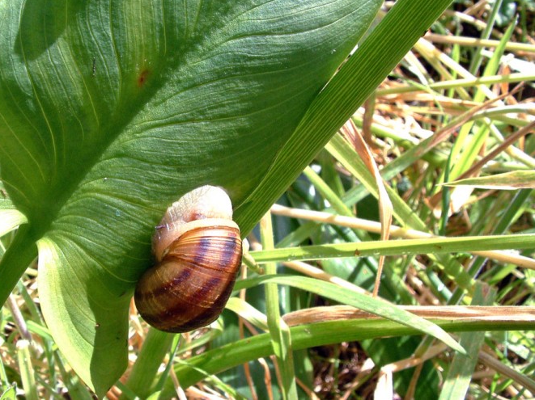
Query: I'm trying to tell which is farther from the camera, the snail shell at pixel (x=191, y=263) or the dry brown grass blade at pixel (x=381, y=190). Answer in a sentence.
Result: The dry brown grass blade is further away.
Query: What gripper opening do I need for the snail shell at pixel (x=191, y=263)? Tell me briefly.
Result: Just about 0.025 m.
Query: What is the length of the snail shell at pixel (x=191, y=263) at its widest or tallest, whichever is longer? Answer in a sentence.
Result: My estimate is 0.042 m.
